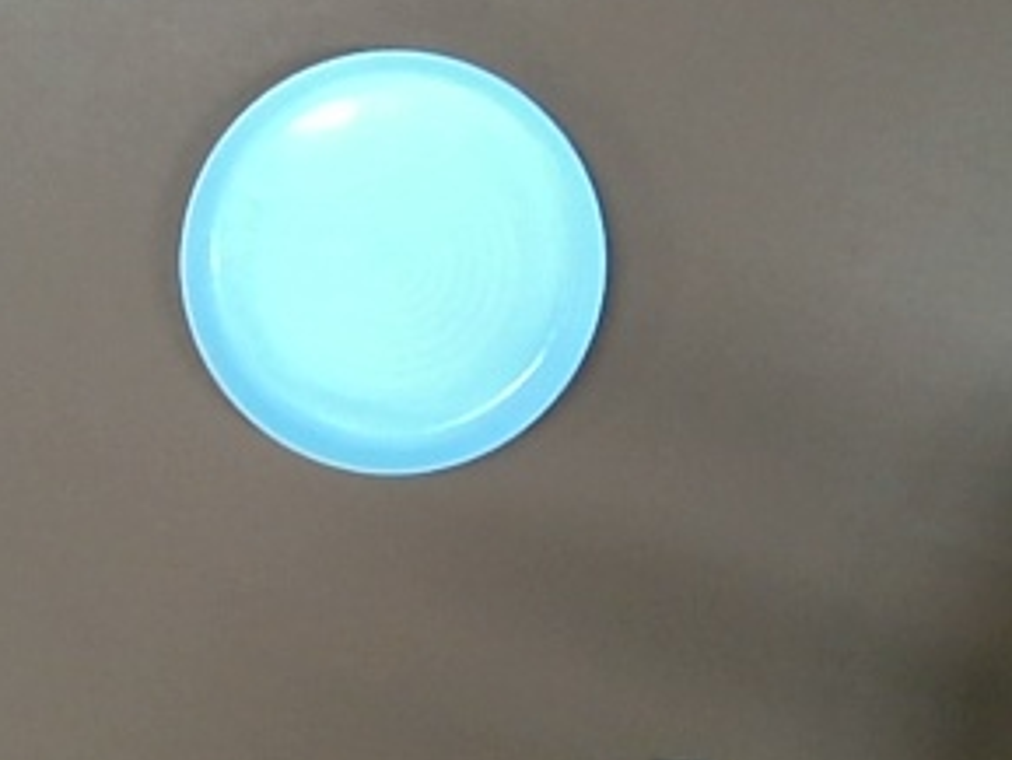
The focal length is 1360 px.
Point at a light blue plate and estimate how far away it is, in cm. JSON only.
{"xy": [393, 257], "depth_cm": 61.3}
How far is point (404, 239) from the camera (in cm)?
61.1
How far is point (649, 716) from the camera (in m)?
0.64
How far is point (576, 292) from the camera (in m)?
0.60
